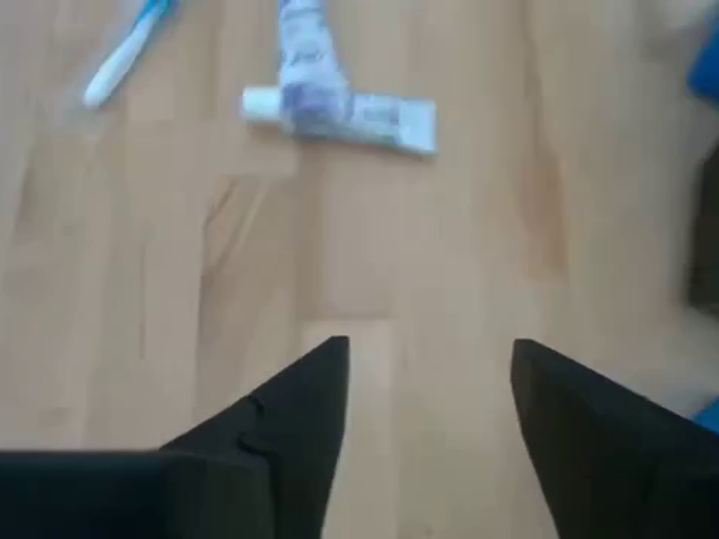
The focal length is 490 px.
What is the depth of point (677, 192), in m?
0.269
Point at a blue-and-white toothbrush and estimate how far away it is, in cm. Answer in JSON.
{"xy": [104, 75], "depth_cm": 26.1}
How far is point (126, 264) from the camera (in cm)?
23.6
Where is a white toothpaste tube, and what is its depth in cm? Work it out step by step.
Pixel: (387, 120)
Opposite edges: (243, 103), (434, 129)
Size in pixels = √((434 - 243)² + (129 - 103)²) = 193 px
Real size ≈ 10.0 cm
Distance from the camera = focal length × real size / size in pixels = 490 × 10.0 / 193 = 25.4 cm
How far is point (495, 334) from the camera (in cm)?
23.9
